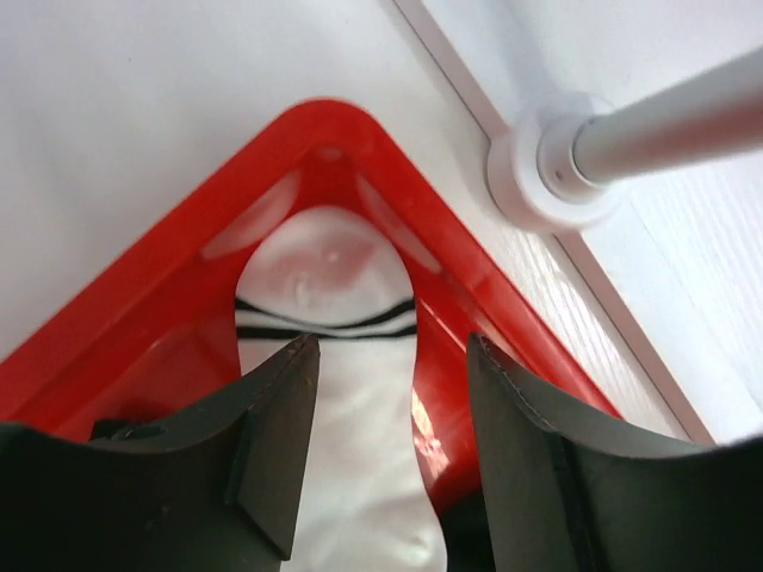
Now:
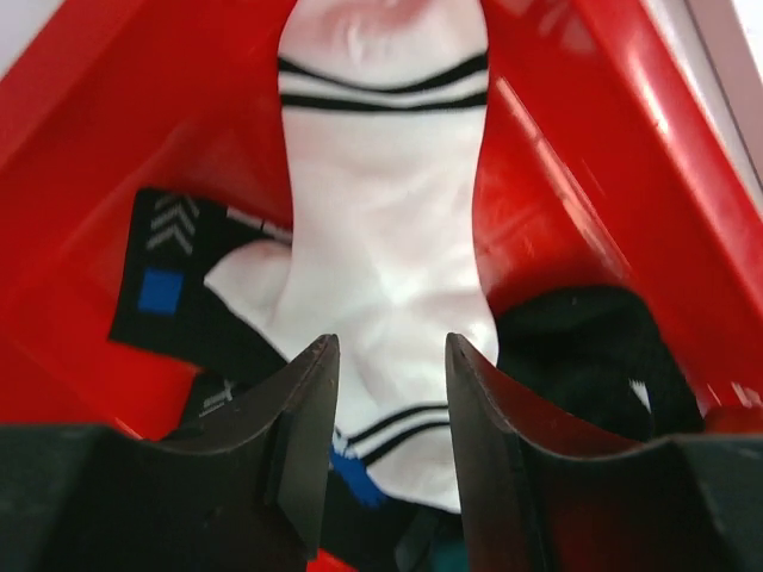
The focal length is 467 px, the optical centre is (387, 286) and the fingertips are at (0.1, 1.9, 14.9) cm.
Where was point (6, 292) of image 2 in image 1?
out of view
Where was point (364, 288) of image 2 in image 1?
[316, 502]
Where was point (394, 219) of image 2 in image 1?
[341, 433]
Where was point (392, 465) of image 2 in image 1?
out of view
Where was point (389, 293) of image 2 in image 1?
[339, 505]
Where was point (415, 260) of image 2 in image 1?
[362, 470]
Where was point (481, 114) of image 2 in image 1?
[412, 341]
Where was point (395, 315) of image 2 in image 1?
[346, 526]
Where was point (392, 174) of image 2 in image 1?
[339, 391]
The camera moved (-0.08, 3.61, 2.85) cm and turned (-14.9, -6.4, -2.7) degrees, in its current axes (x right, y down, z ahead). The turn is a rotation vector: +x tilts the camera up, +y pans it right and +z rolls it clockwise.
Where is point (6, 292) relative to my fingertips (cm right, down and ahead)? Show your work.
Match in image 1: out of view, so can't triangulate
Depth ≈ 20.3 cm
Right of the camera ≈ -16.8 cm
Down from the camera ≈ 0.3 cm
From the fingertips = (right, down, depth) - fingertips = (-16.8, 0.3, 20.3) - (0.1, 1.9, 14.9) = (-16.9, -1.6, 5.4) cm
Is that point where the fingertips would close? no
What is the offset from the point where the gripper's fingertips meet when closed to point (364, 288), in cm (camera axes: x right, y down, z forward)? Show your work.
Match in image 1: (316, 502)
Lens distortion: small
Corrected for the turn = (316, 502) rotated by (14.9, 6.4, 2.7) degrees = (366, 364)
Disparity in y = 364 - 288 = 76 px
Pixels from centre = 364 - 286 = 78 px
Depth = (focal length × move down - pixels from centre × move ahead) / disparity = (467 × 3.61 - 78 × 2.85) / 76 = (1685.87 - 222.3) / 76 = 1463.57 / 76 = 19.3 cm
Right of the camera = (x - centre x) × depth / focal length = (364 - 387) × 19.3 / 467 = -1.0 cm
Down from the camera = (y - centre y) × depth / focal length = (288 - 286) × 19.3 / 467 = 0.1 cm
From the fingertips = (right, down, depth) - fingertips = (-1.0, 0.1, 19.3) - (0.1, 1.9, 14.9) = (-1.1, -1.8, 4.4) cm
Is that point where the fingertips would close? no
